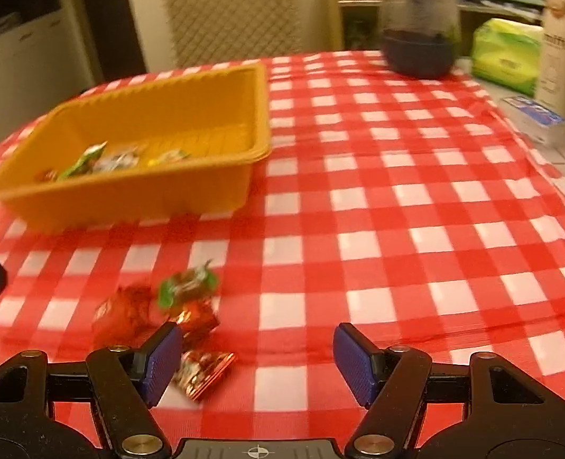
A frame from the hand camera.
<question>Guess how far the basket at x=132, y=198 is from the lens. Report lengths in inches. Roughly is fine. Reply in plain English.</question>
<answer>In camera coordinates, the basket at x=132, y=198 has a depth of 12 inches.</answer>
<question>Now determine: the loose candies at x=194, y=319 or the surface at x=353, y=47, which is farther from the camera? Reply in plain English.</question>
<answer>Of the loose candies at x=194, y=319 and the surface at x=353, y=47, the one with the larger depth is the surface at x=353, y=47.</answer>
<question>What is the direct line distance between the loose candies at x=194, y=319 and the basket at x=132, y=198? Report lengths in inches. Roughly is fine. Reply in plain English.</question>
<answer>The 3D distance between the loose candies at x=194, y=319 and the basket at x=132, y=198 comes to 5 inches.</answer>
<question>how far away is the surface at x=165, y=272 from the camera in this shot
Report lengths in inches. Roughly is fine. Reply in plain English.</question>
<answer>In this image, the depth of the surface at x=165, y=272 is roughly 11 inches.</answer>
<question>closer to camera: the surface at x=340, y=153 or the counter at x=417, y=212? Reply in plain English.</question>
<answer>When the surface at x=340, y=153 and the counter at x=417, y=212 are compared by distance to the camera, the closer is the counter at x=417, y=212.</answer>
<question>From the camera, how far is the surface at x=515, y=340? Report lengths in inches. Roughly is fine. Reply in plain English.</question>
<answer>The range from the camera to the surface at x=515, y=340 is 8 inches.</answer>
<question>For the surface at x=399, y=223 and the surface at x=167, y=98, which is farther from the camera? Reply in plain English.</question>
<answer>Out of the surface at x=399, y=223 and the surface at x=167, y=98, the one further from the camera is the surface at x=167, y=98.</answer>
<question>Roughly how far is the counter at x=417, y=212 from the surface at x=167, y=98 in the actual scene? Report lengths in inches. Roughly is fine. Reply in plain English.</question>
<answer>The real-world distance between the counter at x=417, y=212 and the surface at x=167, y=98 is approximately 12 inches.</answer>
